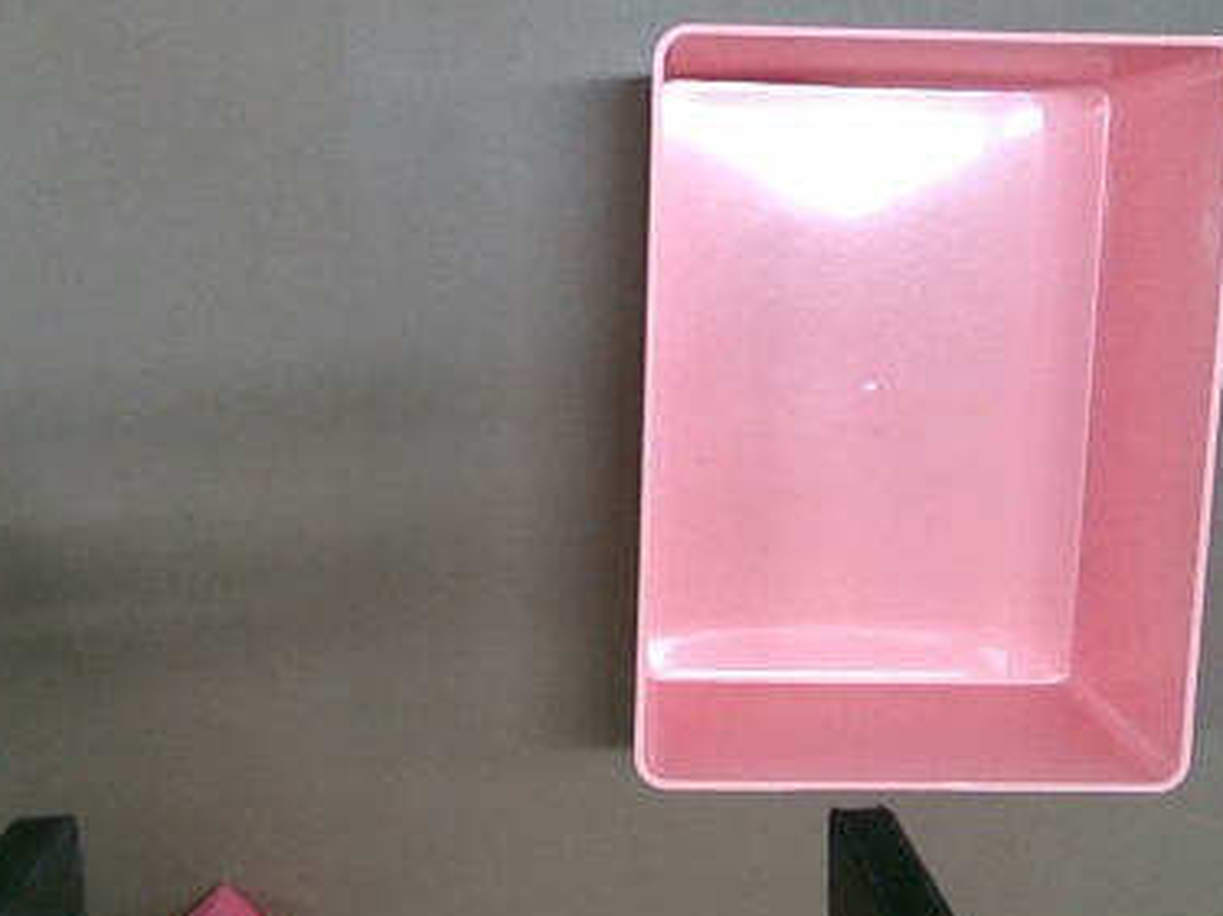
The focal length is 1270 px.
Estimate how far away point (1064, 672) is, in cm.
64.3
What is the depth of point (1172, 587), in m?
0.56
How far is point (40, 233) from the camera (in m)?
0.61
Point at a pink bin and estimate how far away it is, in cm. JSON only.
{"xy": [943, 250], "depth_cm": 61.6}
